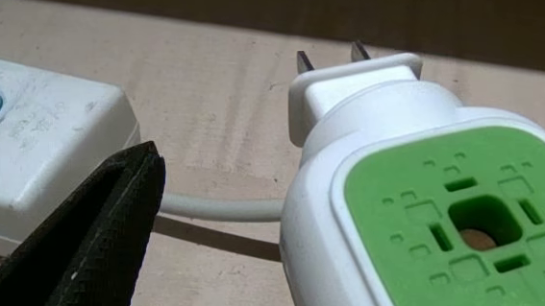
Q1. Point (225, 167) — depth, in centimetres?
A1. 21

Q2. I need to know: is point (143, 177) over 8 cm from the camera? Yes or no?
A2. Yes.

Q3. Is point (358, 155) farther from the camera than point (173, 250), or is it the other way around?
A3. point (173, 250)

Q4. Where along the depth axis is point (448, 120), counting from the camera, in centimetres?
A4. 10

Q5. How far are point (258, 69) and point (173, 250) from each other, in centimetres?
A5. 9

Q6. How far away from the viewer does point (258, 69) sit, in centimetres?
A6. 25

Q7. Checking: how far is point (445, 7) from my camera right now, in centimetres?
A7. 27

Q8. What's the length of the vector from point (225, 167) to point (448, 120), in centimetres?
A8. 12

